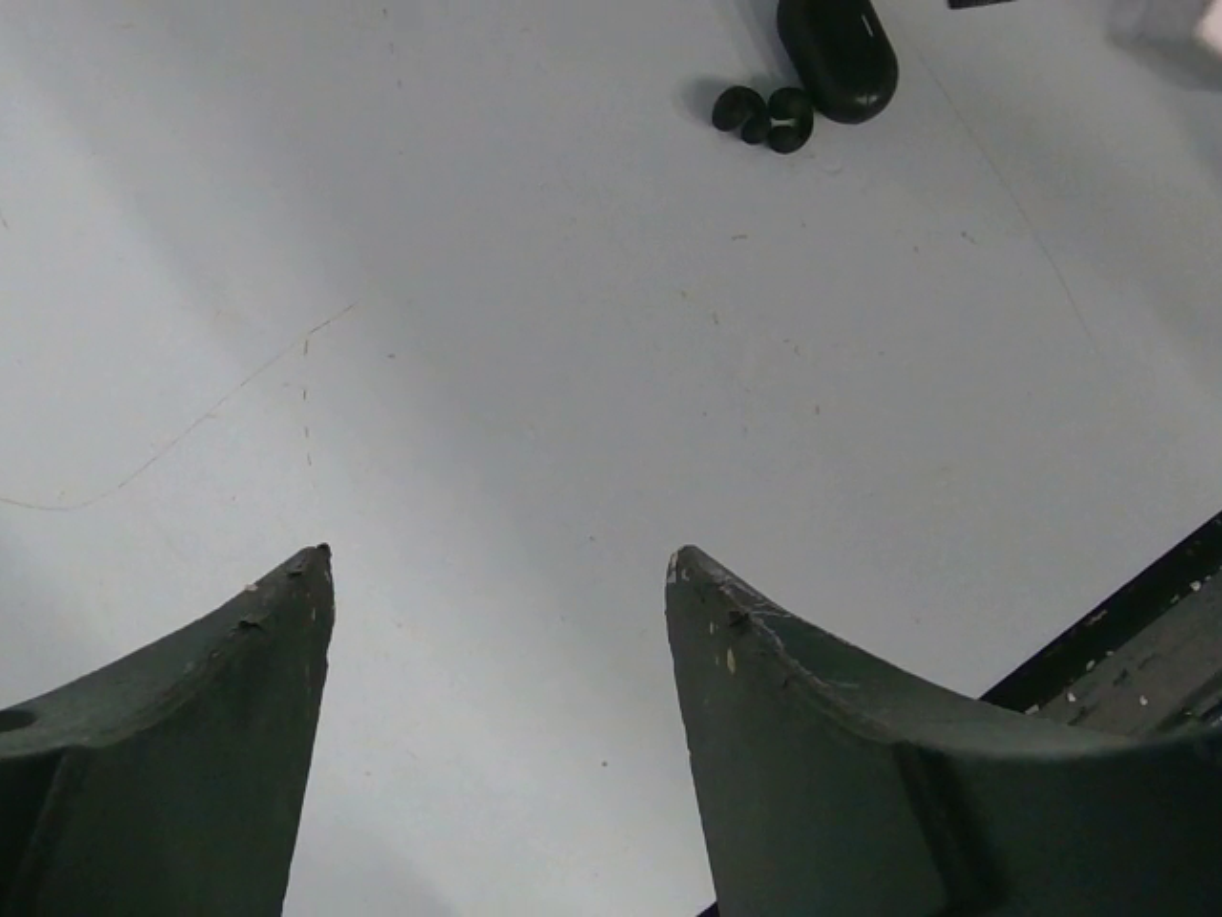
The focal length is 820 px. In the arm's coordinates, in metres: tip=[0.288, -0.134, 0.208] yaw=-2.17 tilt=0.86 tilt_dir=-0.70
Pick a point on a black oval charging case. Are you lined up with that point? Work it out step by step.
Black oval charging case: at (835, 39)
Where the gripper would land if it went straight down: (448, 499)
Error right in the image ≈ 0.164 m
Error up in the image ≈ 0.193 m
Image right, in the arm's axes = (cos(yaw), sin(yaw)) = (cos(-2.17), sin(-2.17)) = (-0.564, -0.826)
Image up, in the arm's axes = (-sin(yaw), cos(yaw)) = (0.826, -0.564)
Move = error right × image right + error up × image up = 0.164 × (-0.564, -0.826) + 0.193 × (0.826, -0.564) = (0.067, -0.244) m
Target = tip + move = (0.288, -0.134) + (0.067, -0.244) = (0.355, -0.378) m
Distance to move = √(0.067² + (-0.244)²) = 0.253 m
Lined up (within 0.02 m)? 0.253 ≥ 0.02, so no
